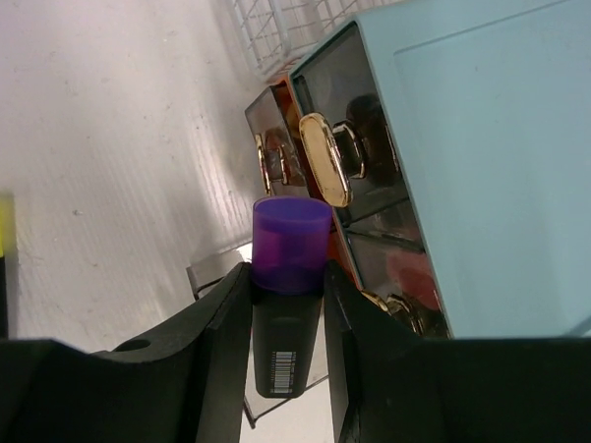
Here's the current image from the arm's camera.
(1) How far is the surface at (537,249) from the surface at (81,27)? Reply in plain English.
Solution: Around 26.2 centimetres.
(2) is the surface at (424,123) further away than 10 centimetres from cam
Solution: yes
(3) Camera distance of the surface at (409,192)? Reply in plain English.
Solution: I'd say 13.1 centimetres.
